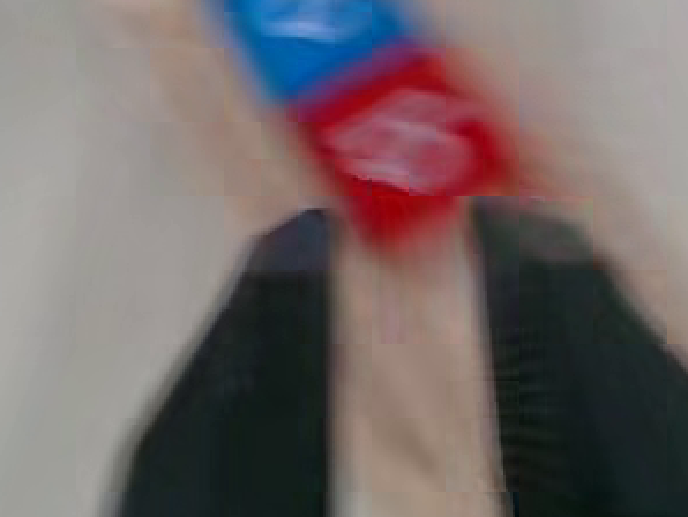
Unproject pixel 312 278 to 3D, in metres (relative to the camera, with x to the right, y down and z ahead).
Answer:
(-0.003, 0.002, 0.081)

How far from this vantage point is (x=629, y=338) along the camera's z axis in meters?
0.07

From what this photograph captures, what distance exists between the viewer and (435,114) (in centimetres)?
15.6

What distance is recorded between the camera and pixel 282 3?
6.59 inches

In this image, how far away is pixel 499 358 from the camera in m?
0.08

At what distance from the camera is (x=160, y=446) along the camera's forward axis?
2.74 inches

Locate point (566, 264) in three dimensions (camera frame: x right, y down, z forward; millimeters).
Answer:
(19, 0, 78)

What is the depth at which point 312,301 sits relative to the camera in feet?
0.26

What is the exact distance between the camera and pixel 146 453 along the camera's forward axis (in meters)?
0.07

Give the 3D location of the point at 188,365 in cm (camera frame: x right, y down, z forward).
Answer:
(-1.3, 0.9, 7.6)

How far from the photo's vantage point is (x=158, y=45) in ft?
0.61

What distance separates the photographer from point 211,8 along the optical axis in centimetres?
17.0
